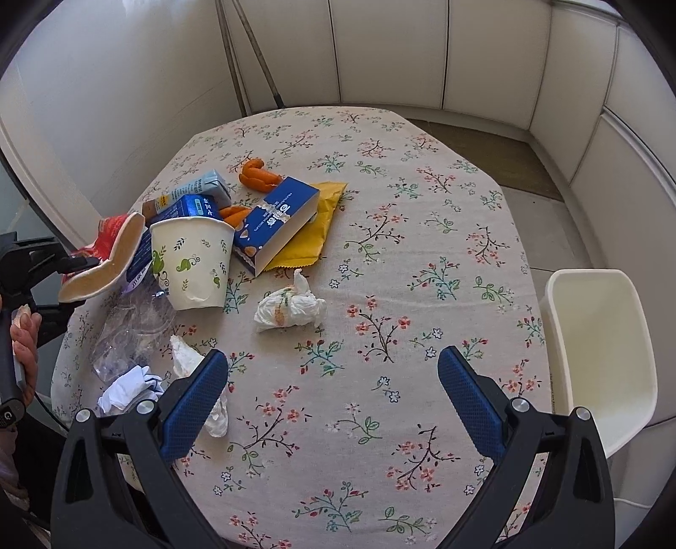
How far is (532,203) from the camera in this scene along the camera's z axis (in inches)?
24.35

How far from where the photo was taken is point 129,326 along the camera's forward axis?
0.663 feet

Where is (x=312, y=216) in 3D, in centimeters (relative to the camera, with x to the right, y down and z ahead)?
(-2.1, -6.4, 26.0)

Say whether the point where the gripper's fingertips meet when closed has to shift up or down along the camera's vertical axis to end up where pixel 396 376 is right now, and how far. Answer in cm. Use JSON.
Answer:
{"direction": "down", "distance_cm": 3.9}

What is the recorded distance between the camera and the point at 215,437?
173mm

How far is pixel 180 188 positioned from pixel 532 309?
415mm

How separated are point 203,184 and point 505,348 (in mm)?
362

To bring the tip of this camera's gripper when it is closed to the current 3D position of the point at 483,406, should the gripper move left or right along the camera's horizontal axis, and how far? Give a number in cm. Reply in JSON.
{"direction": "right", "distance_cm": 4.7}

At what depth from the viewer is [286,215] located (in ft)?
0.800

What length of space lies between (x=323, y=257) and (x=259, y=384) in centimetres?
13.3

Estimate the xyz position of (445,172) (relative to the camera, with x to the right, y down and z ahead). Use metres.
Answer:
(0.153, -0.145, 0.312)

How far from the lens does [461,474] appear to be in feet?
0.455

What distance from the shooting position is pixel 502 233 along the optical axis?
24.8 centimetres

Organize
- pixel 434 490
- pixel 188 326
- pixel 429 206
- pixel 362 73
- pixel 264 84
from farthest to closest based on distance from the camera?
pixel 264 84 → pixel 362 73 → pixel 429 206 → pixel 188 326 → pixel 434 490

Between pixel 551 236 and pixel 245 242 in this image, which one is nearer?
pixel 245 242

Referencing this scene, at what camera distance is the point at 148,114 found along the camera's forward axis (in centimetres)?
45.0

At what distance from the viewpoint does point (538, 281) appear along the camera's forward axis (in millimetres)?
487

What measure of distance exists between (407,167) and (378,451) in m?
0.328

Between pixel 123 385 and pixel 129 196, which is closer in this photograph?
pixel 123 385

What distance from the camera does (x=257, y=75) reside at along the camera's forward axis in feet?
2.538

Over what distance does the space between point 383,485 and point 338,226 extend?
0.246 meters

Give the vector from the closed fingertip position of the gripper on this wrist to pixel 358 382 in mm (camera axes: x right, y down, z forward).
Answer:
(19, 44, 61)

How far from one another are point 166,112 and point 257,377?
75.1cm

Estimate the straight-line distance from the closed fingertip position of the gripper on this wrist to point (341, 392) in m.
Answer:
0.078

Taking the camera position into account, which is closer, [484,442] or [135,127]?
[484,442]

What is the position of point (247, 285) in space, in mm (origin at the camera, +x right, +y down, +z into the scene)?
(-84, 6, 248)

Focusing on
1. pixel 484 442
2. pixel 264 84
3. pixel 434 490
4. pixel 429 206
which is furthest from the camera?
pixel 264 84
